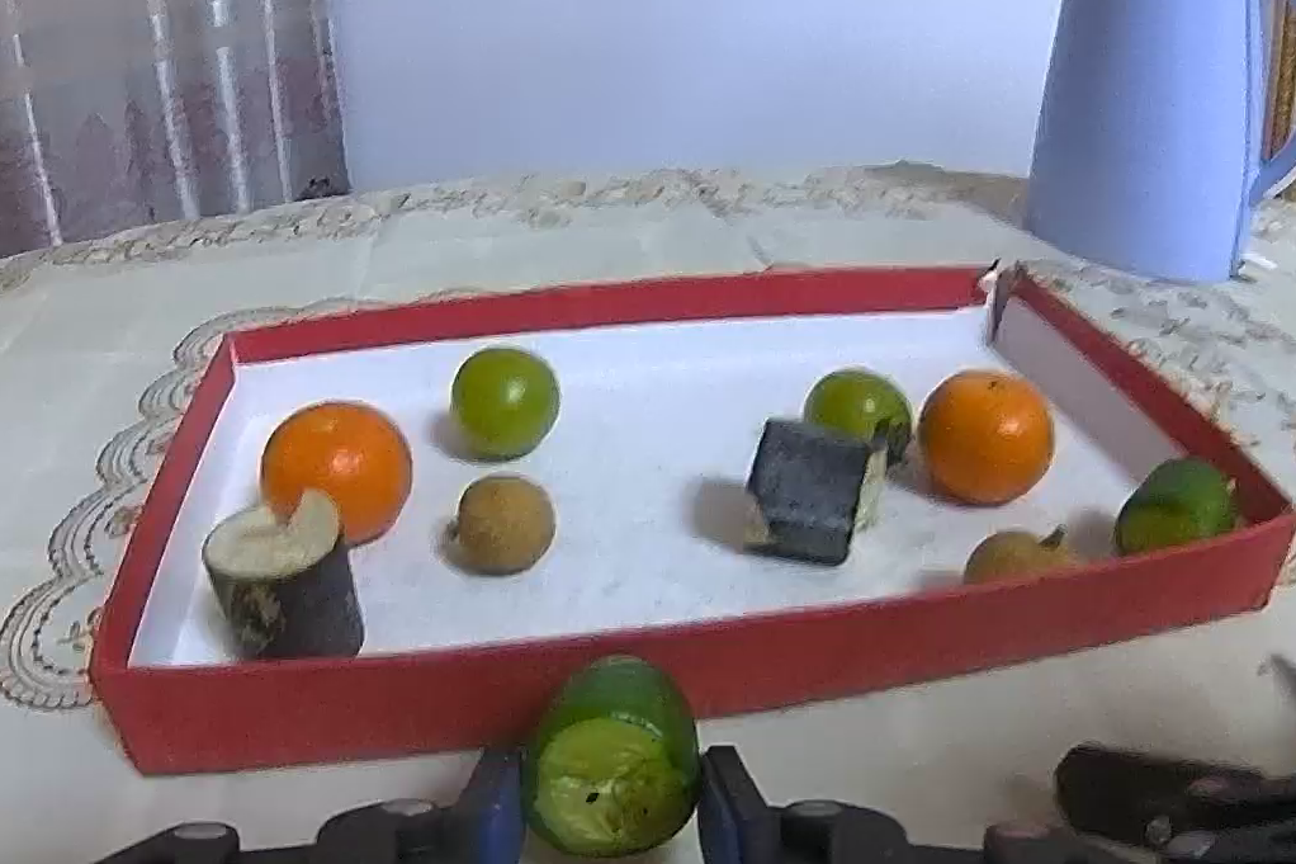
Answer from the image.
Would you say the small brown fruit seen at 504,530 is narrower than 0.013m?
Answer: No.
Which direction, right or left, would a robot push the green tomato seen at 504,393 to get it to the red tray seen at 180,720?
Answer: left
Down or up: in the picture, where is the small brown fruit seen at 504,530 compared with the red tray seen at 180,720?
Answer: up
